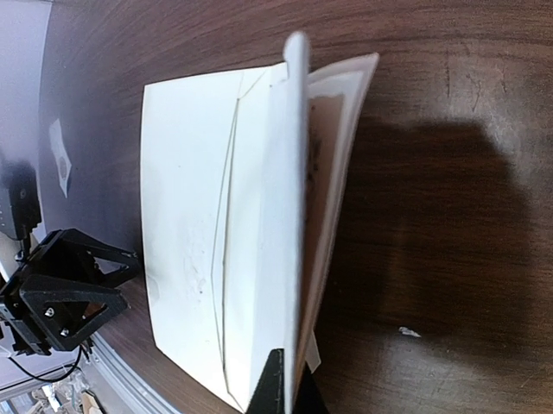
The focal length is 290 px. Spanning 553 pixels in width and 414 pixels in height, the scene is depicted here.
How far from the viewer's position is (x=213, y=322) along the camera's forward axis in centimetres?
17.1

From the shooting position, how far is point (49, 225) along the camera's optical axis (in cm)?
47.1

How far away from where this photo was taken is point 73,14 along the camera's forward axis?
307mm

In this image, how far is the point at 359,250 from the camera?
0.364 feet

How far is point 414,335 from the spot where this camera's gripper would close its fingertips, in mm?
53

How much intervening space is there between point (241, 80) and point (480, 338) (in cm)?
15.3

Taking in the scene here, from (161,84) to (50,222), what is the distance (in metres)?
0.496

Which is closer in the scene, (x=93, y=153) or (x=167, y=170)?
(x=167, y=170)

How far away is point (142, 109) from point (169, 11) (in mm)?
73

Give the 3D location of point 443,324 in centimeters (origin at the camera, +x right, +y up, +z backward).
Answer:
(6.2, -4.6, -9.3)

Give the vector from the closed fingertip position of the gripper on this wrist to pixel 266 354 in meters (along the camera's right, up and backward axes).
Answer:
(-0.009, -0.027, -0.054)

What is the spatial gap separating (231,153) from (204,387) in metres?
0.185

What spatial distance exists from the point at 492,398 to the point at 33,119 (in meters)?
0.827

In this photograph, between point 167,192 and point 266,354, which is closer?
point 266,354

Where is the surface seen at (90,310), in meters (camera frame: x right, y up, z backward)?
(-0.145, -0.080, -0.182)

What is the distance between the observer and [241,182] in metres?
0.141

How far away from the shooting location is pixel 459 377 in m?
0.090

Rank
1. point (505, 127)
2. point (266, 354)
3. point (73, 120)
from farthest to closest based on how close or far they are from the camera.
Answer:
point (73, 120) > point (266, 354) > point (505, 127)

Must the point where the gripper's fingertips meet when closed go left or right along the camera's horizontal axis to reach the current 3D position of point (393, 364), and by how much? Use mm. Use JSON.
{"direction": "right", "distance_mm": 47}

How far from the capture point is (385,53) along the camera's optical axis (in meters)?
0.093

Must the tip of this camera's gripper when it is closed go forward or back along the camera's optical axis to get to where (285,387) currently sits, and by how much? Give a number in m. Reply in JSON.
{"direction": "back", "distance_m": 0.026}

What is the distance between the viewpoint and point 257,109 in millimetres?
129

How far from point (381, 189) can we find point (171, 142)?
0.129 meters

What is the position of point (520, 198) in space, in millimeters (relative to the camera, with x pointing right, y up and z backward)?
(79, 2, -74)

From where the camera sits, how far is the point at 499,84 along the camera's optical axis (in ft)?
0.237

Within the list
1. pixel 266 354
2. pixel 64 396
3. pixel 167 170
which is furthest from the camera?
pixel 64 396

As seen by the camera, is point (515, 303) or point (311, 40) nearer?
point (515, 303)
